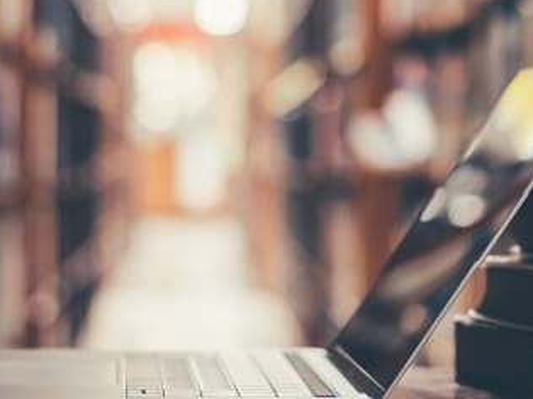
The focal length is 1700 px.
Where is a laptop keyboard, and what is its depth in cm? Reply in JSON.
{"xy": [221, 376], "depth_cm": 84.9}
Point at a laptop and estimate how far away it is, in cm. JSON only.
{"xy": [359, 340], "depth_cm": 88.6}
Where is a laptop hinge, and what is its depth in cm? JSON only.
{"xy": [355, 374], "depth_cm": 84.9}
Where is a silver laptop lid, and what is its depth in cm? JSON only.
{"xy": [464, 218], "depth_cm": 85.5}
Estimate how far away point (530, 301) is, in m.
0.876
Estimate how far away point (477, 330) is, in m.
0.903
